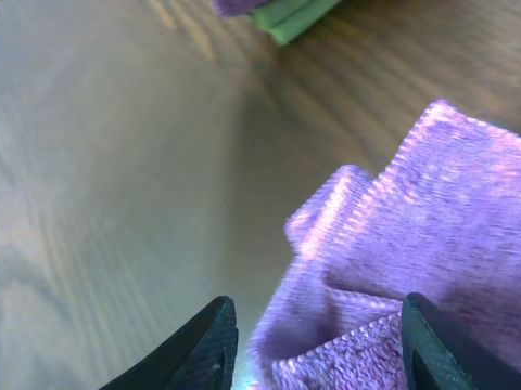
Prompt: How far is it from the fingertips to the purple cloth @ 493,226? Report lengths in millimetres. Roughly is fine. Tell me briefly.
Response: 87mm away.

